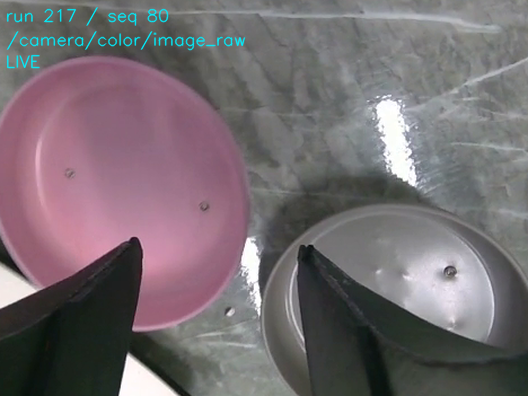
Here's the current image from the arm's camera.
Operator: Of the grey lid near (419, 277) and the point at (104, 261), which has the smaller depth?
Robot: the point at (104, 261)
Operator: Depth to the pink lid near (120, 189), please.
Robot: 196 mm
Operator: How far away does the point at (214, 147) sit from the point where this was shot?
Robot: 193 mm
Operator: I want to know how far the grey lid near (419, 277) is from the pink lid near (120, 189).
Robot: 141 mm
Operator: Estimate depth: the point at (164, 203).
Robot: 197 mm
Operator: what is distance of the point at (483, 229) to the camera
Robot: 214 mm
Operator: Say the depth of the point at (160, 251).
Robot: 199 mm
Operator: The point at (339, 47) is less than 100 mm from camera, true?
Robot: no
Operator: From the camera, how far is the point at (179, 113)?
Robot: 190 mm
